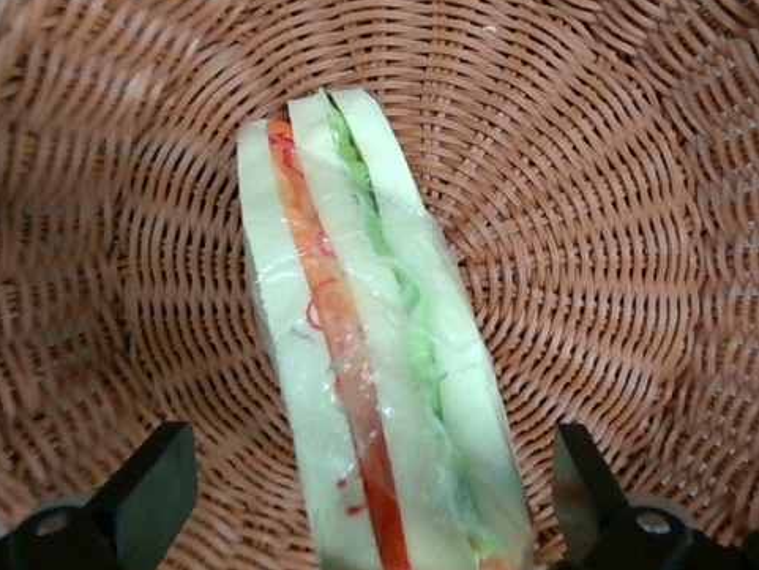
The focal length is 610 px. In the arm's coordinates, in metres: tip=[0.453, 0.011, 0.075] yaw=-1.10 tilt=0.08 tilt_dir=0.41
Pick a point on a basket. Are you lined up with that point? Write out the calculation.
Basket: at (673, 166)
Going straight down, the gripper lands at: (378, 434)
Error right in the picture: about 0.104 m
Error up in the picture: about 0.072 m
Picture right, in the arm's axes = (cos(yaw), sin(yaw)) = (cos(-1.10), sin(-1.10)) = (0.454, -0.891)
Picture up, in the arm's axes = (-sin(yaw), cos(yaw)) = (0.891, 0.454)
Move = error right * picture right + error up * picture up = 0.104 * (0.454, -0.891) + 0.072 * (0.891, 0.454) = (0.111, -0.060) m
New position = tip + move = (0.453, 0.011) + (0.111, -0.060) = (0.564, -0.049) m
Length of the move = sqrt(0.111^2 + (-0.060)^2) = 0.126 m
Lined up (within 0.02 m)? 0.126 >= 0.02, so no
